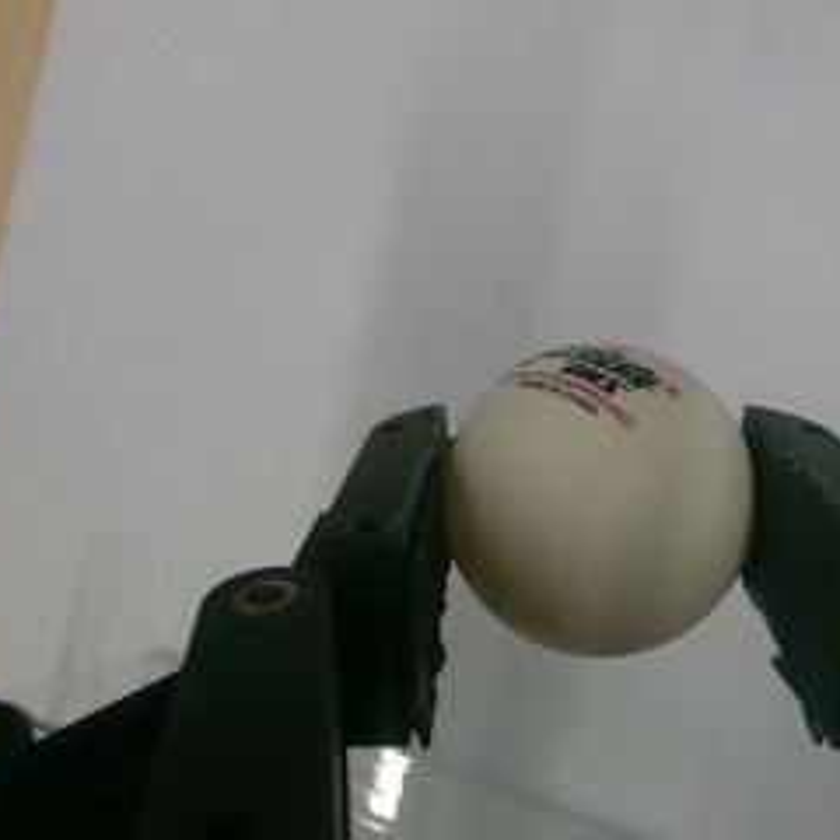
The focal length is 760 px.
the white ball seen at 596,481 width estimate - 32 mm
